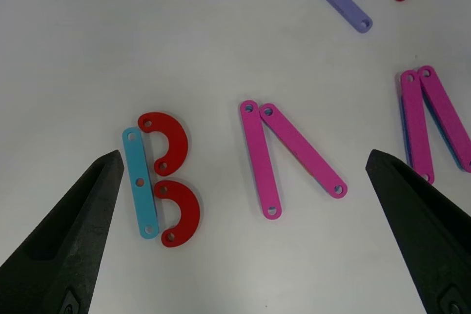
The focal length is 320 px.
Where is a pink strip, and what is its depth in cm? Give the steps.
Position in the image: (308, 157)
Opposite edges: (262, 105), (343, 196)
Span in pixels = sqrt((343 - 262)^2 + (196 - 105)^2) = 122 px
Real span: about 13.1 cm
Distance = focal length * real span / span in pixels = 320 * 13.1 / 122 = 34.4 cm
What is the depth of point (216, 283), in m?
0.33
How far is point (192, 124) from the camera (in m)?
0.35
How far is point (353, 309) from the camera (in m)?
0.33
